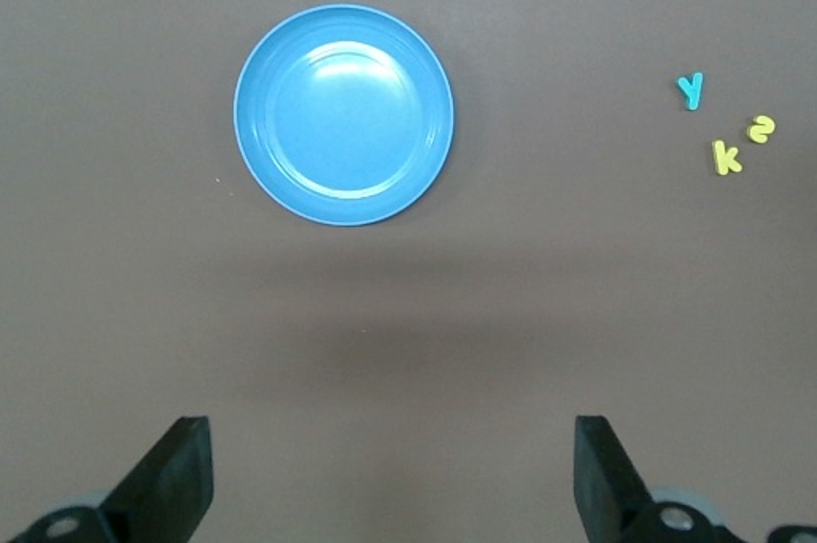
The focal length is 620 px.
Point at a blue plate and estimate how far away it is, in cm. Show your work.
Position in the image: (342, 96)
Edge pixels: (343, 5), (343, 224)
Apparent size = 224 - 5 = 219 px
Physical size ≈ 19.8 cm
Distance = focal length × physical size / apparent size = 620 × 19.8 / 219 = 56.1 cm
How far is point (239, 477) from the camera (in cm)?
62.8
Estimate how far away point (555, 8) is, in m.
0.564
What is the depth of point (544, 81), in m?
0.573
